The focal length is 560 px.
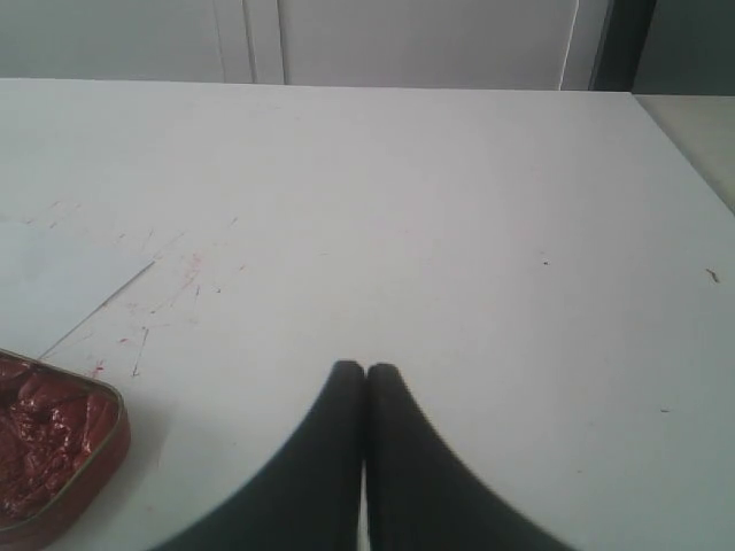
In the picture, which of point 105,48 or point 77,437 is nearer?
point 77,437

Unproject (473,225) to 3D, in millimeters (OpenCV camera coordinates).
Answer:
(87, -21, 457)

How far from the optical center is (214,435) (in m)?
0.301

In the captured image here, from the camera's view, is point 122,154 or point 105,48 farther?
point 105,48

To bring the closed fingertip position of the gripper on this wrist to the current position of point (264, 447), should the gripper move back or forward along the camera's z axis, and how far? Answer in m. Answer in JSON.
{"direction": "forward", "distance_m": 0.175}

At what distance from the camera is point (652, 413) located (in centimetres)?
31.3

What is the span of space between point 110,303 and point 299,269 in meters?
0.130

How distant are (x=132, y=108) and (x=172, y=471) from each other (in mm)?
478

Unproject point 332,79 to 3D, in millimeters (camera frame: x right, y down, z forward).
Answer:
(-52, -264, 869)

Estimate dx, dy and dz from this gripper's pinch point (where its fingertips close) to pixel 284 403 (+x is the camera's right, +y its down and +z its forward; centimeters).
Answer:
(-4.5, 5.3, 19.8)

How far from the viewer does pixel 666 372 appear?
338 millimetres

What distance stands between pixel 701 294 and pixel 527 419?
17.4 centimetres

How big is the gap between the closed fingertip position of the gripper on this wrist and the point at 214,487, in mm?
192

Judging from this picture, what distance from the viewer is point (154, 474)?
0.283 metres

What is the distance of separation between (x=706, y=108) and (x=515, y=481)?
1.527 feet

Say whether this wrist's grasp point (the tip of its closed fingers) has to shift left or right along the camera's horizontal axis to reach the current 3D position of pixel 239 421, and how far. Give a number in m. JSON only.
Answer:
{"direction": "left", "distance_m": 0.068}

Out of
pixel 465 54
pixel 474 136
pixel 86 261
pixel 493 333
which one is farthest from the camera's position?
pixel 465 54

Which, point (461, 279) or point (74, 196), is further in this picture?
point (74, 196)

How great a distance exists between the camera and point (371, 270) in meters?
0.412

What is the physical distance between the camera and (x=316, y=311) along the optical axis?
14.90 inches

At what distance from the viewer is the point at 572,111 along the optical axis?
62.3 cm

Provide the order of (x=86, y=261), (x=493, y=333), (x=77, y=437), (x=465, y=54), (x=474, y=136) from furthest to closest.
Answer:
(x=465, y=54) > (x=474, y=136) > (x=86, y=261) > (x=493, y=333) > (x=77, y=437)

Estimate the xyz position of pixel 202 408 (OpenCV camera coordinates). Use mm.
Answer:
(-91, 87, 316)

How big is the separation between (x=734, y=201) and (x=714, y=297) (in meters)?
0.144

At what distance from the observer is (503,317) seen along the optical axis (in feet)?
1.222

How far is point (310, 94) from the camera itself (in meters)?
0.671

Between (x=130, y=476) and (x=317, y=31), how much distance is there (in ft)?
2.292
